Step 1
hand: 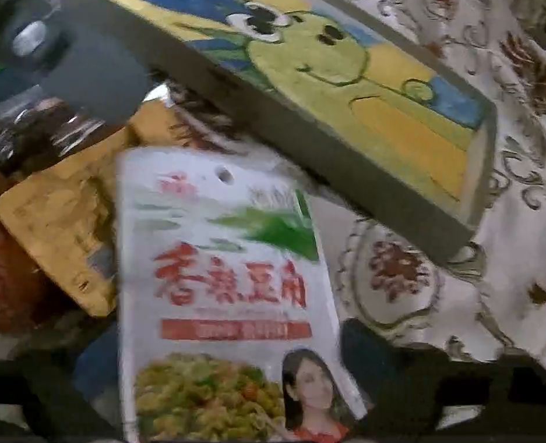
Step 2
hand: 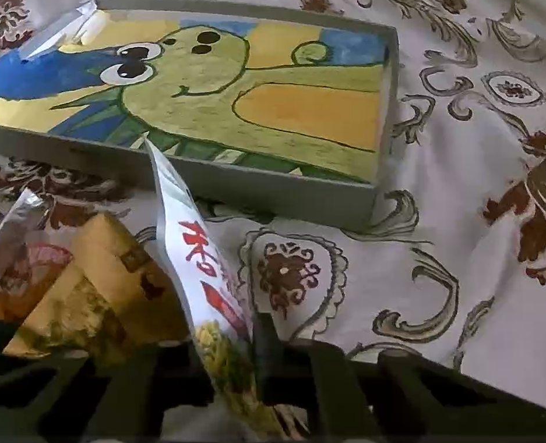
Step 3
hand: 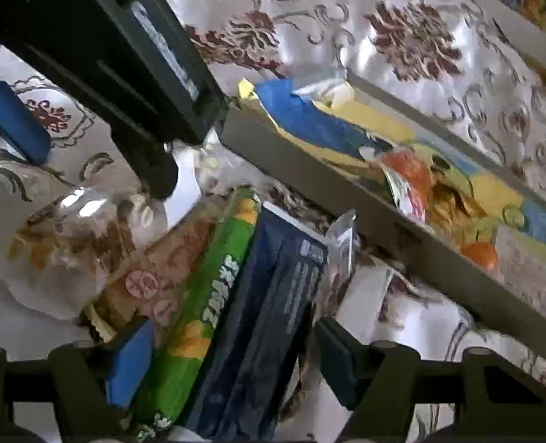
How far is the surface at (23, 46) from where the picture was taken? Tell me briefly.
3.8 inches from the camera.
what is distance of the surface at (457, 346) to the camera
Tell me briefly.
I'd estimate 9.5 inches.
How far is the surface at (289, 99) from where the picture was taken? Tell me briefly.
It's roughly 16.5 inches from the lens.
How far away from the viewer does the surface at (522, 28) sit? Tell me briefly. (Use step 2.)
I'd say 14.7 inches.
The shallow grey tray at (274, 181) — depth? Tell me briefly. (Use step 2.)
It's roughly 9.5 inches from the lens.
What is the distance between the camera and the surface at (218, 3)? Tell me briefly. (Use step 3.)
It's 20.9 inches away.
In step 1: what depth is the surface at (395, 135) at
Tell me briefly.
Approximately 13.7 inches.
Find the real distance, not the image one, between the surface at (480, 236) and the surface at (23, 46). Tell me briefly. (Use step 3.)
Around 15.8 inches.
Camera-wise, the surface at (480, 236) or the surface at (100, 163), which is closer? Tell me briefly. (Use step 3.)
The surface at (100, 163) is nearer the lens.
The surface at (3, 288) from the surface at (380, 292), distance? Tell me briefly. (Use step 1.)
Around 6.7 inches.
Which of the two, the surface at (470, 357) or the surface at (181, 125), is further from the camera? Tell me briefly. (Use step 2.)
The surface at (181, 125), by depth.
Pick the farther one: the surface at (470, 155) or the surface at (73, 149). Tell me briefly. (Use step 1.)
The more distant is the surface at (470, 155).
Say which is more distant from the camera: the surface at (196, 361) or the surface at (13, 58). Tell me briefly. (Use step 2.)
It's the surface at (13, 58).
